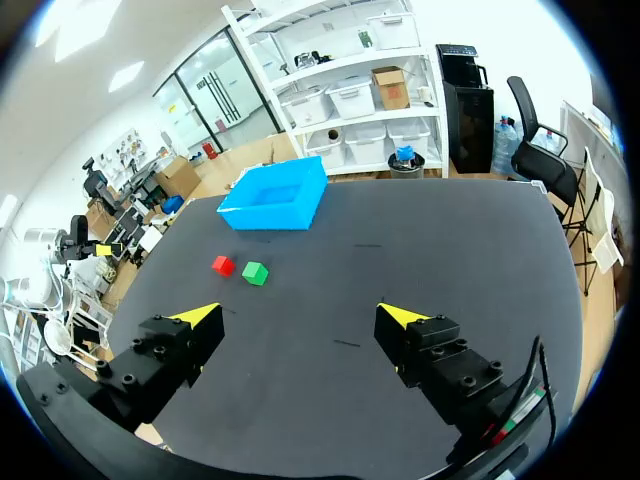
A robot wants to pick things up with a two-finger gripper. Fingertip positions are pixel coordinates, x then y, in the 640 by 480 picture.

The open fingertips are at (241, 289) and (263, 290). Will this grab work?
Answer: No

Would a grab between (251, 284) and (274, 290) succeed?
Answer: No

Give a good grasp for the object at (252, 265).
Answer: [[249, 292], [265, 260]]

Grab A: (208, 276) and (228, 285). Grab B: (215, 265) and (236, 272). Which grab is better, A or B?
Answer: B

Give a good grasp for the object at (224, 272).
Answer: [[212, 278], [238, 257]]

